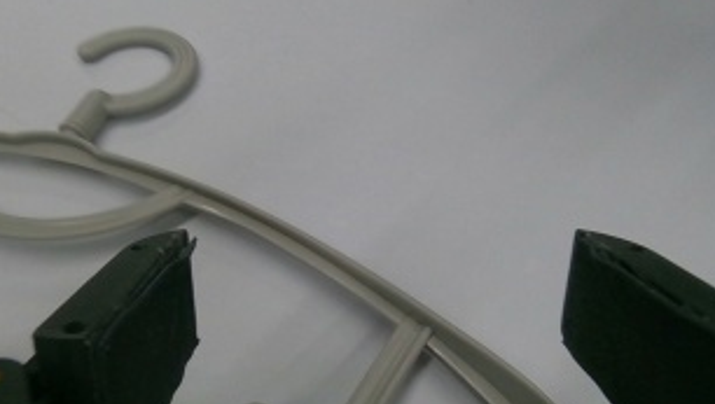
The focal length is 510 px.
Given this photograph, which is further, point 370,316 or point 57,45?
point 57,45

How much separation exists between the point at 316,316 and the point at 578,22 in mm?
220

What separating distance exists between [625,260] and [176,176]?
16.0 centimetres

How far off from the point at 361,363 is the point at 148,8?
225mm

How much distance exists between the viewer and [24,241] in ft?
0.605

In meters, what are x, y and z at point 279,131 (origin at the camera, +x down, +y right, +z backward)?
(-0.031, -0.035, -0.226)

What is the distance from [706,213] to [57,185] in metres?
0.263

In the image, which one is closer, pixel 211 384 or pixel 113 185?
pixel 211 384

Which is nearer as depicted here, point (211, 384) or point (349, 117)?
point (211, 384)

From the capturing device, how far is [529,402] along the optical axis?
0.471ft

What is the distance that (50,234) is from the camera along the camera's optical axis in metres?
0.182

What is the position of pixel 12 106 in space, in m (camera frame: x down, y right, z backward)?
(-0.044, -0.160, -0.227)

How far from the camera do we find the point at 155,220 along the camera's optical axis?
0.192 m

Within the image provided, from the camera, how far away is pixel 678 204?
0.699ft

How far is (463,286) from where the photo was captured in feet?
0.609

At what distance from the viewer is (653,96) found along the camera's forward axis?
25.1 centimetres

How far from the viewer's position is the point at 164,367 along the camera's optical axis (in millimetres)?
80
